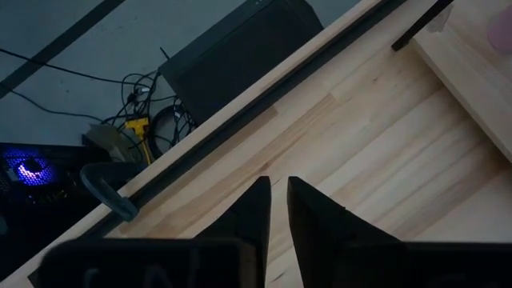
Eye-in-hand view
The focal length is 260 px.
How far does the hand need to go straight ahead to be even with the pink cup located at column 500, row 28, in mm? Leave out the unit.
252
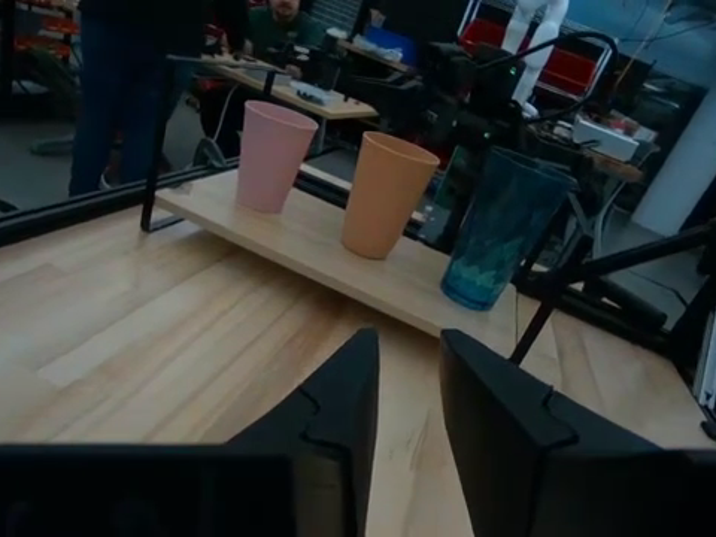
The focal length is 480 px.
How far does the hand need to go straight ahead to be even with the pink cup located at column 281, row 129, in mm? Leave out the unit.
428
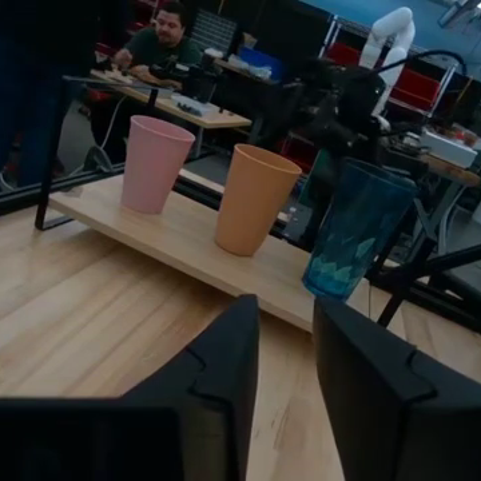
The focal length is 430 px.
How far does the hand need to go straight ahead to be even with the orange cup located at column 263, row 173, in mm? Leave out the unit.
390
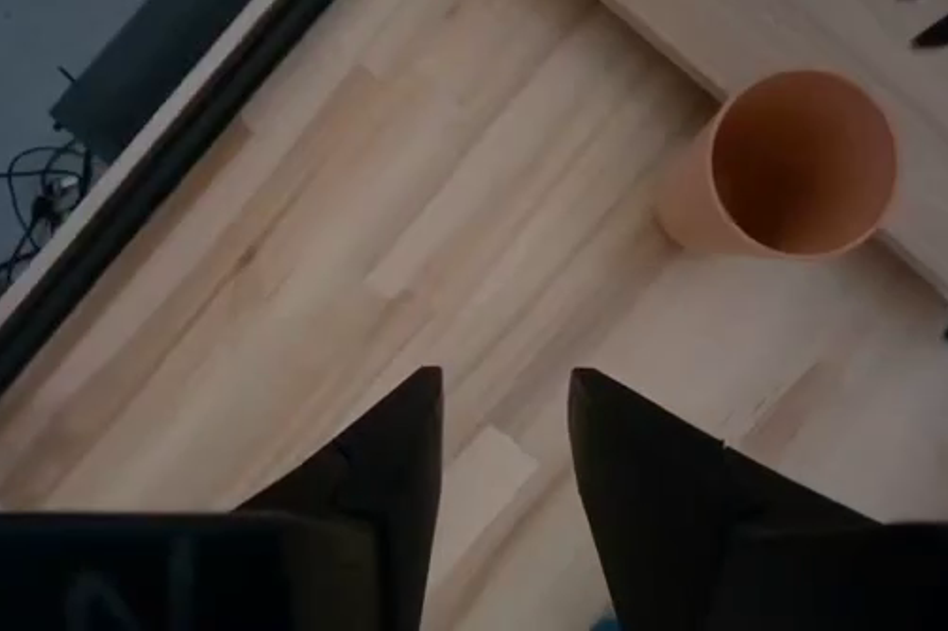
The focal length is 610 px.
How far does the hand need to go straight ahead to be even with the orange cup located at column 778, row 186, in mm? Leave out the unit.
254
